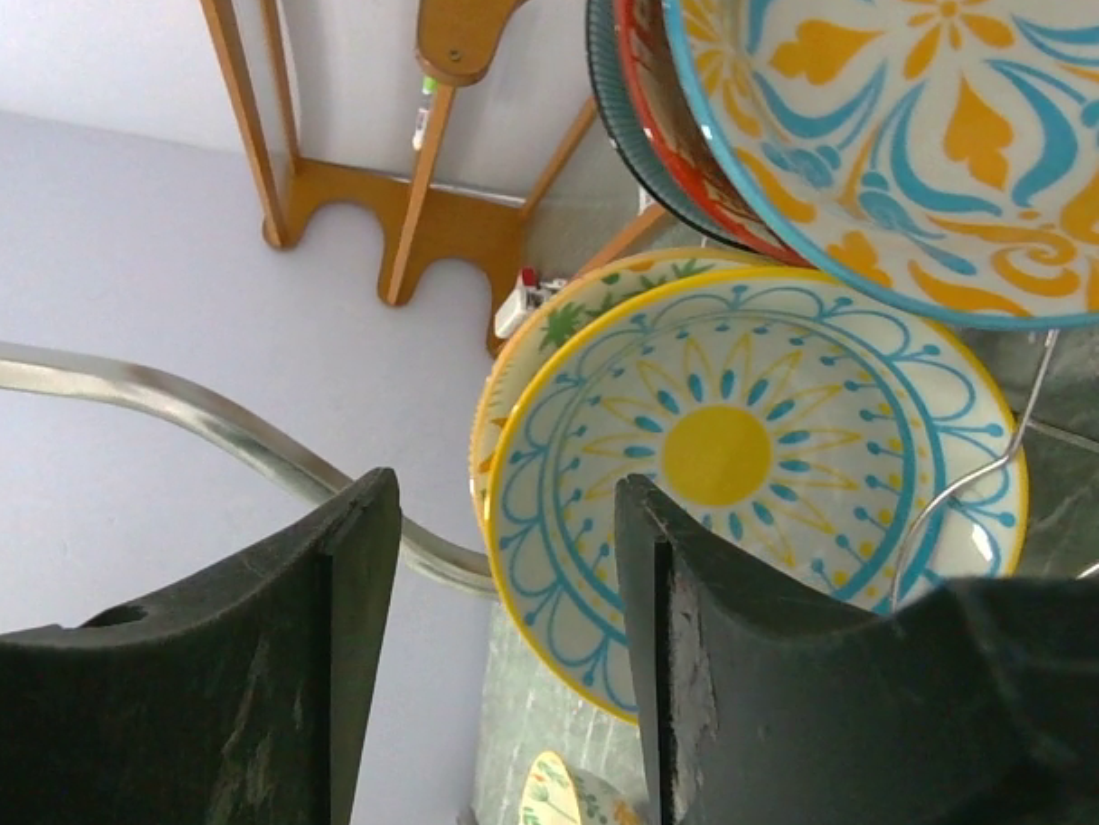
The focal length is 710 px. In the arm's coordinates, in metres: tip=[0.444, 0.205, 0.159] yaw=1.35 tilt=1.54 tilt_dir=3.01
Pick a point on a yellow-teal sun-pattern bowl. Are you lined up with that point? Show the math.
Yellow-teal sun-pattern bowl: at (799, 411)
Spot straight below the gripper: (963, 537)
Gap right in the picture ≈ -0.008 m
Gap up in the picture ≈ 0.036 m
Picture right, in the arm's axes = (cos(yaw), sin(yaw)) = (cos(1.35), sin(1.35)) = (0.219, 0.976)
Picture up, in the arm's axes = (-sin(yaw), cos(yaw)) = (-0.976, 0.219)
Move = gap right × picture right + gap up × picture up = -0.008 × (0.219, 0.976) + 0.036 × (-0.976, 0.219) = (-0.037, 0.000) m
New position = tip + move = (0.444, 0.205) + (-0.037, 0.000) = (0.407, 0.205) m
Length of the move = √((-0.037)² + 0.000²) = 0.037 m
Lined up (within 0.02 m)? 0.037 ≥ 0.02, so no
